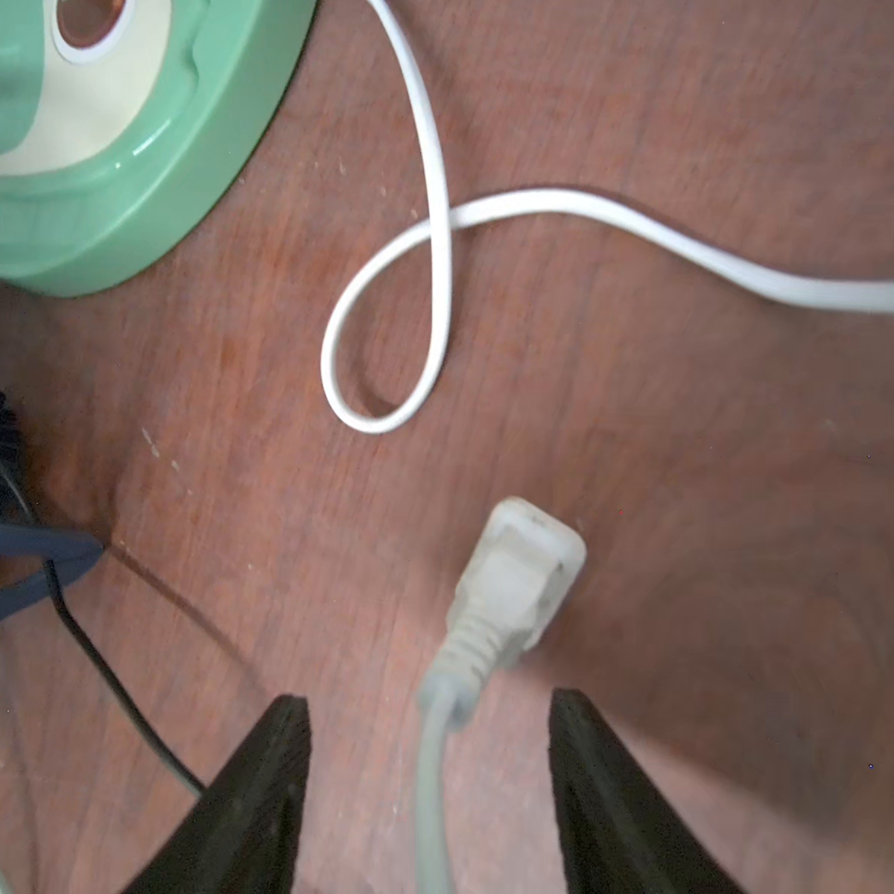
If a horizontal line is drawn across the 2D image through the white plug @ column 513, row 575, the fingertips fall below it.
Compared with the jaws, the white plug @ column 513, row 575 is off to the right.
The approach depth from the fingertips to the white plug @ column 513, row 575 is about 22 mm.
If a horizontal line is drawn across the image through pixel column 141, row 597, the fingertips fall below it.
